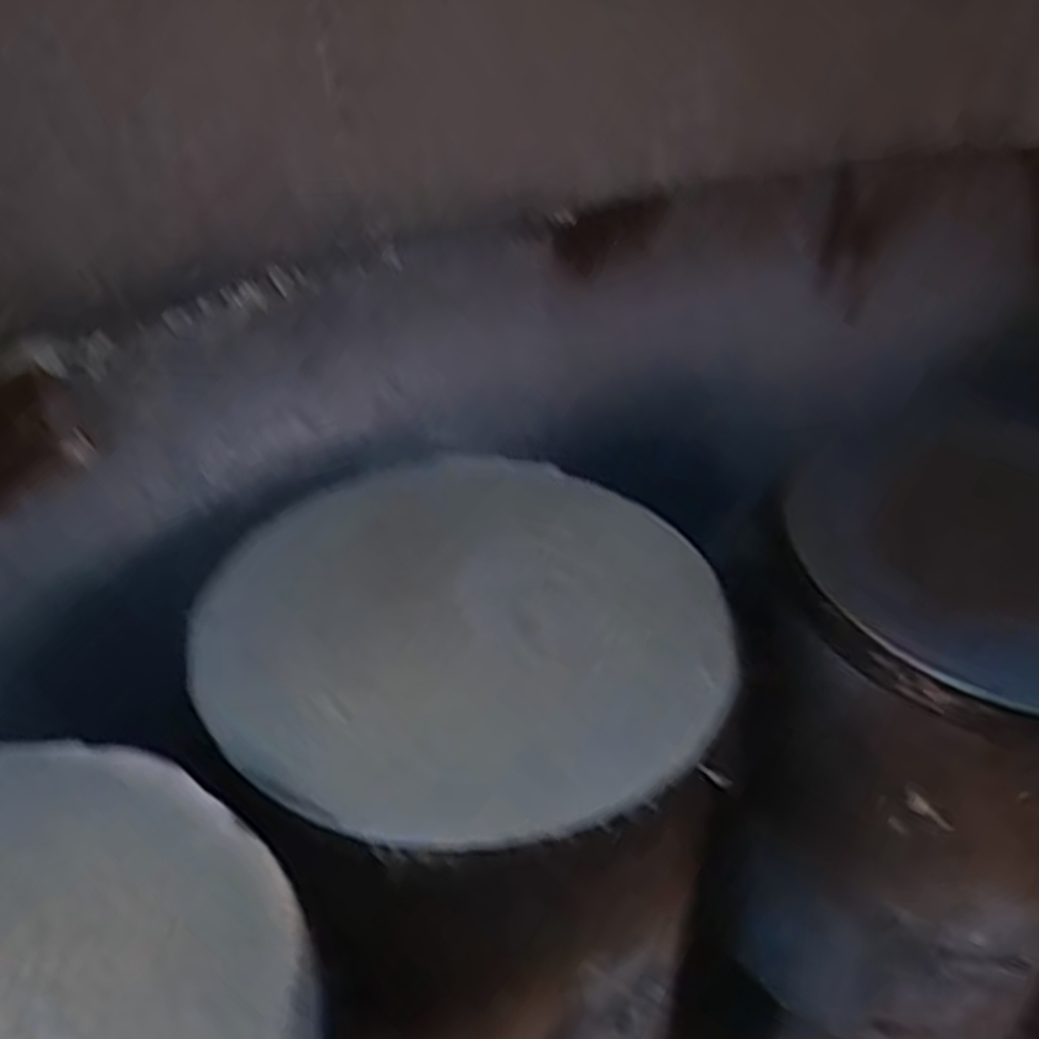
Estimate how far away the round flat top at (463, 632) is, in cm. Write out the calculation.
Endpoints: (187, 652), (738, 656)
Actual size ≈ 38.1 cm
Size in pixels = √((738 − 187)² + (656 − 652)²) = 551 px
Focal length ≈ 1030 px
Depth = focal length × actual size ÷ size in pixels = 1030 × 38.1 ÷ 551 = 71.2 cm
